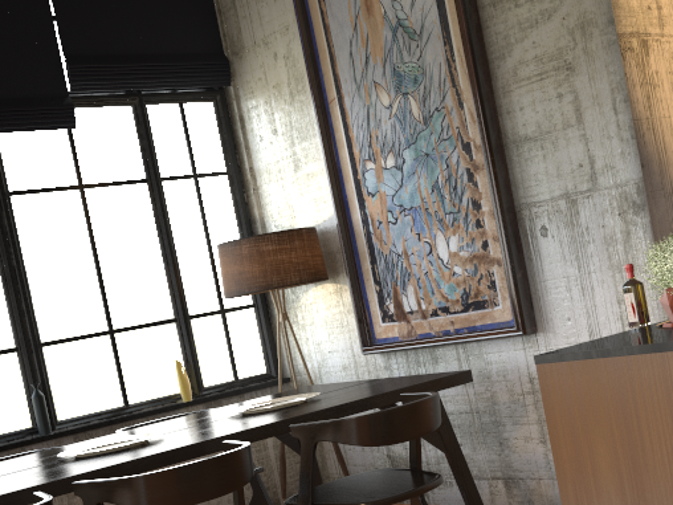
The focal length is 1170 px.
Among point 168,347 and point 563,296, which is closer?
point 563,296

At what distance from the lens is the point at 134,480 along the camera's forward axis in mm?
4760

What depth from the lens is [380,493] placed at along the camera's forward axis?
18.3 ft

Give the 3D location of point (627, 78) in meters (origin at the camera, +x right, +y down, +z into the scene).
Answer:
(1.56, -0.94, 6.28)

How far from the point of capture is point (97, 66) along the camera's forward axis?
861 cm

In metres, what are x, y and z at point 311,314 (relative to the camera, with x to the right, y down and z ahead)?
(-0.18, 0.47, 8.89)

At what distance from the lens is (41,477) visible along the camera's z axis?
17.3ft

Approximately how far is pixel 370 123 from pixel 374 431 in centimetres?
308

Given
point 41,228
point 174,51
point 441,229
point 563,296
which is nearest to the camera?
point 563,296

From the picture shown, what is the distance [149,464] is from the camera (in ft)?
17.5

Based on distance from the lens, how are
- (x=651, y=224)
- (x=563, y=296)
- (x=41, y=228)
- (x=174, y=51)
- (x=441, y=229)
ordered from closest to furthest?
(x=651, y=224) → (x=563, y=296) → (x=441, y=229) → (x=41, y=228) → (x=174, y=51)

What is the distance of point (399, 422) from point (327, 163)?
126 inches

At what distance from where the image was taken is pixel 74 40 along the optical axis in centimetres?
859

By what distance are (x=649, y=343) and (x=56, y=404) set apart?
5.87 m

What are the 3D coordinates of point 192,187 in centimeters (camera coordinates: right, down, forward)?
(-107, -48, 905)

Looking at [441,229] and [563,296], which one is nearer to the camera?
[563,296]

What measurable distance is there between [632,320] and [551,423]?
0.57 m

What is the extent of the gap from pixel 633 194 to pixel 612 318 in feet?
2.40

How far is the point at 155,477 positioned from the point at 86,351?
3.75 meters

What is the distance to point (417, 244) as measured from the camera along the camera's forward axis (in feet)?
25.3

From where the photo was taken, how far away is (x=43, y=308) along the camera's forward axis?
824cm

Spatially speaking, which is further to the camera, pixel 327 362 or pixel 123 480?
pixel 327 362

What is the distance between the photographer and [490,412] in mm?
7450
